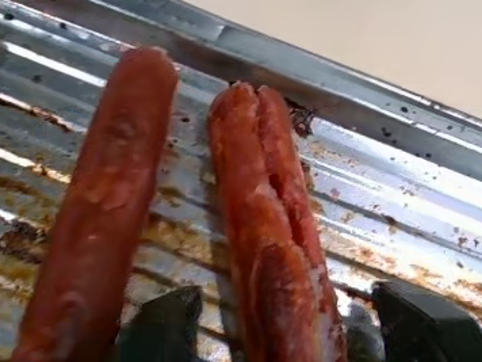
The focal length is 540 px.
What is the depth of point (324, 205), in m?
0.119
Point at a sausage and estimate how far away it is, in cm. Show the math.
Position in the image: (69, 326)
Opposite edges: (38, 278), (122, 306)
Span in pixels = √((122 − 38)² + (306 − 278)²) = 89 px
Real span ≈ 1.5 cm
Distance from the camera = focal length × real span ÷ span in pixels = 540 × 1.5 ÷ 89 = 9.1 cm
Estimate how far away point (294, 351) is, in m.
0.090
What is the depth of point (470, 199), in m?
0.125
